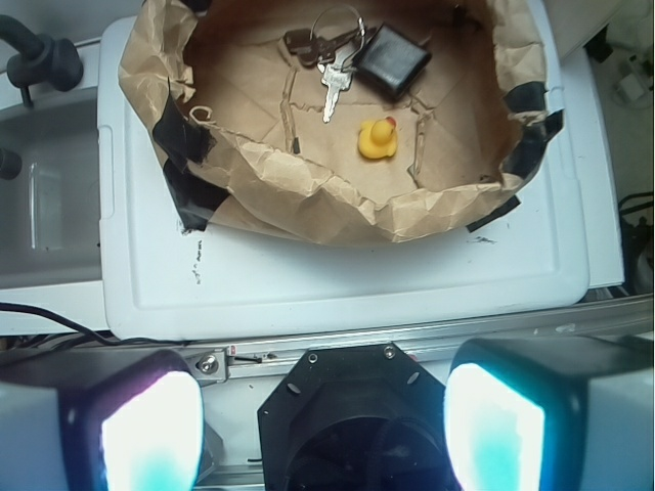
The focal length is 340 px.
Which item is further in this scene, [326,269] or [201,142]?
[326,269]

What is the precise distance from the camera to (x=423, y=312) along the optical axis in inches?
11.07

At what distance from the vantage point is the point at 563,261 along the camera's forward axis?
0.28 m

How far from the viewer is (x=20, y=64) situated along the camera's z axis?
10.59 inches

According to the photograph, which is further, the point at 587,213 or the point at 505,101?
the point at 587,213

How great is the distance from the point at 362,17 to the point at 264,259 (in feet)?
0.76

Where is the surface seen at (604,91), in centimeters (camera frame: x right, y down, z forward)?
(27.6, -14.9, 28.5)

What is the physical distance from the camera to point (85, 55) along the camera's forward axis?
30.2cm

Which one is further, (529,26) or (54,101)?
(54,101)

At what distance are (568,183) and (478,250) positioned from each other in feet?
0.34

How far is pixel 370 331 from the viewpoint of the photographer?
28.2cm

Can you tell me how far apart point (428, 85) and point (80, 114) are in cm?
31.8

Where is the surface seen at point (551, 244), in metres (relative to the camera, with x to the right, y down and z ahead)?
(0.209, -0.005, 0.283)

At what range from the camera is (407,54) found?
26.4cm

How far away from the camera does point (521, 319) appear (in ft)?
0.92

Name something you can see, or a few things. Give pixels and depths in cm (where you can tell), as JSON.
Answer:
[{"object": "white plastic lid-like platform", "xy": [337, 276], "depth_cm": 28.5}, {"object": "wire ring", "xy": [362, 32]}, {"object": "black square leather wallet", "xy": [393, 58], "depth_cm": 26.6}, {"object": "orange-red beak", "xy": [391, 121], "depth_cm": 26.7}, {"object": "grey aluminium rail", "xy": [430, 343], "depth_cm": 28.1}, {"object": "black hexagonal robot base plate", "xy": [337, 410]}]

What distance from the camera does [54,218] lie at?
0.30 metres

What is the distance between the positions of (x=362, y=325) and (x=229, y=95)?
232 millimetres
